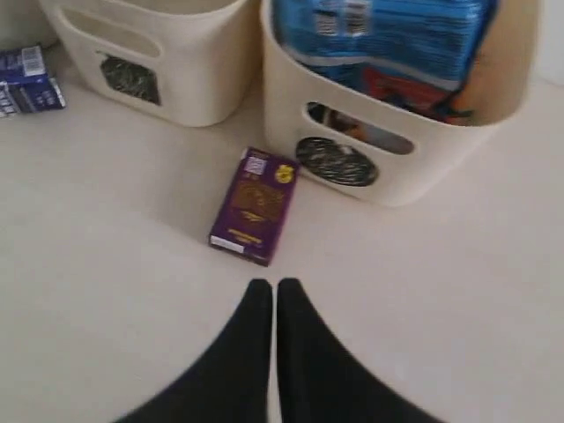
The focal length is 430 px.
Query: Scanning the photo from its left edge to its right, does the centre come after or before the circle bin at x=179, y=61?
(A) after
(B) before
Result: A
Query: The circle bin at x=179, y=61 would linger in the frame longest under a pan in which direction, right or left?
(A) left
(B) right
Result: A
